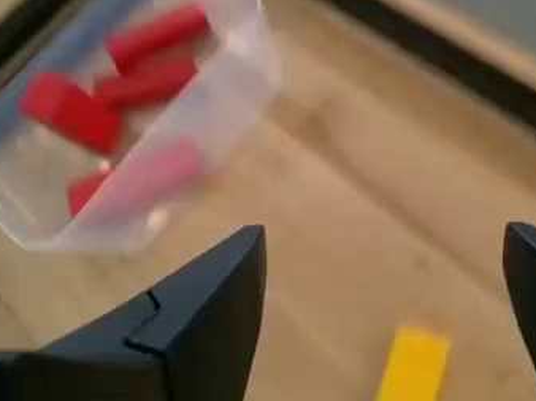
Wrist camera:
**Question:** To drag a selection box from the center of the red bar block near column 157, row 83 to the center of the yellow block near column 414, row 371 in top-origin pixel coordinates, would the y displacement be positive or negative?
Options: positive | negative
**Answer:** positive

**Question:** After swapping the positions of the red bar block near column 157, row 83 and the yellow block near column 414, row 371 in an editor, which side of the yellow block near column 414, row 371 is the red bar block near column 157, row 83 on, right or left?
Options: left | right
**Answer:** right

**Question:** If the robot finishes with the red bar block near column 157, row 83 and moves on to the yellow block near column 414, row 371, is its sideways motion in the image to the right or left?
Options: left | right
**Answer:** right

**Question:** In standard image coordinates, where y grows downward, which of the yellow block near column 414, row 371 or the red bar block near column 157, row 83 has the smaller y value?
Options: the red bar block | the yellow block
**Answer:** the red bar block

